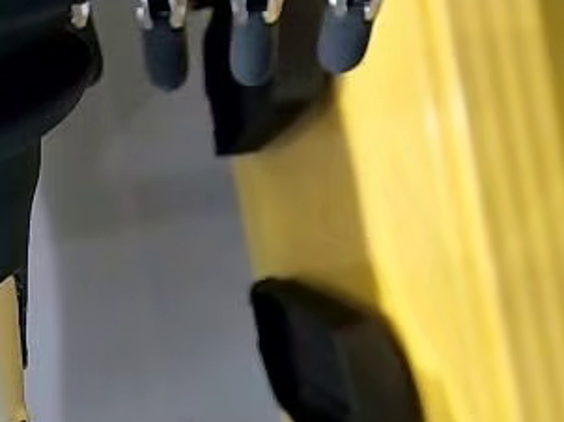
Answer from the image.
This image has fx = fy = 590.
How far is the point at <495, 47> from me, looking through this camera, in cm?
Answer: Its depth is about 22.6cm.
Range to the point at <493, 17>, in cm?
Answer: Depth: 22.4cm.
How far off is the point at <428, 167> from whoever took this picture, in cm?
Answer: Looks like 25.8cm.
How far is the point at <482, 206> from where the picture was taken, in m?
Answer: 0.232m.
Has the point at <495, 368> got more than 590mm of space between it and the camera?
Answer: Nope.
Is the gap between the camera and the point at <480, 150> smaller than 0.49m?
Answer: Yep.
